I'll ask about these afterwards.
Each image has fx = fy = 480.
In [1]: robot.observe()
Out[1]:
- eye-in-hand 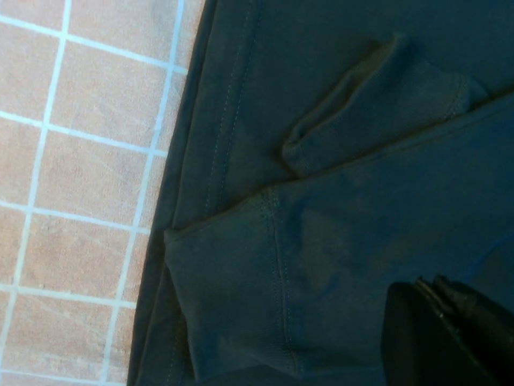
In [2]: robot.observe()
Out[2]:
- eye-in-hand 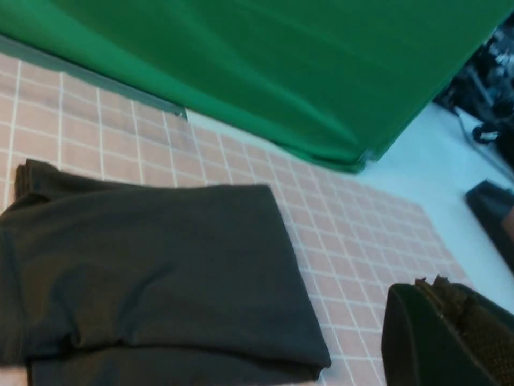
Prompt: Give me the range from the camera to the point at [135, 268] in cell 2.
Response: 44.9 centimetres

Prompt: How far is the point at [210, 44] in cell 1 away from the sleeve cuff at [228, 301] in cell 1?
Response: 12.5 centimetres

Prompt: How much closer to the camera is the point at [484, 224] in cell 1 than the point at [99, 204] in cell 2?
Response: 19.4 centimetres

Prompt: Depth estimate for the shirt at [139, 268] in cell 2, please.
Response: 45.1 centimetres

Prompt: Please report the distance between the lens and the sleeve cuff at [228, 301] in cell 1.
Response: 24.6 centimetres

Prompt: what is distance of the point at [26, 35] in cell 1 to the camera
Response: 20.4 centimetres

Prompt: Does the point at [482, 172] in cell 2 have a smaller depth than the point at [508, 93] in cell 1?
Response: no

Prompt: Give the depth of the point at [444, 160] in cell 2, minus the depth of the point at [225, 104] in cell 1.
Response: 113.2 centimetres

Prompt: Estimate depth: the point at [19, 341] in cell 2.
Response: 35.1 centimetres

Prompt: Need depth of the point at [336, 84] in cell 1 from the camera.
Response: 23.9 centimetres

